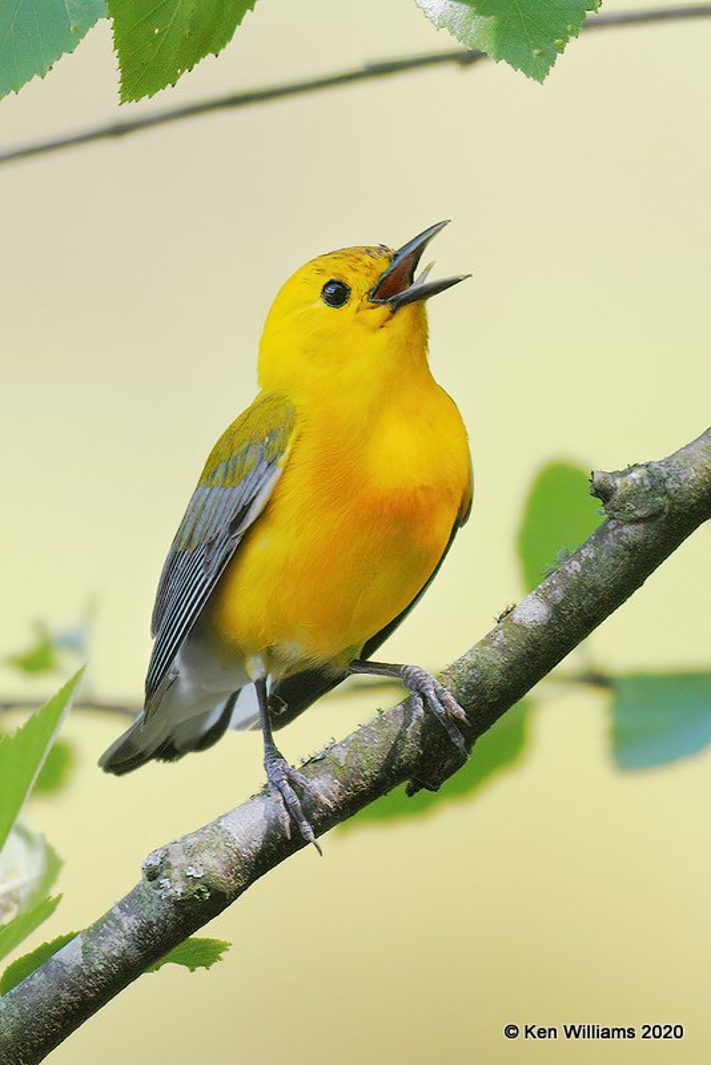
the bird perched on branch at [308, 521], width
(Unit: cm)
Roughly 5.5 centimetres
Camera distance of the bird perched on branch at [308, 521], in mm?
Roughly 372 millimetres
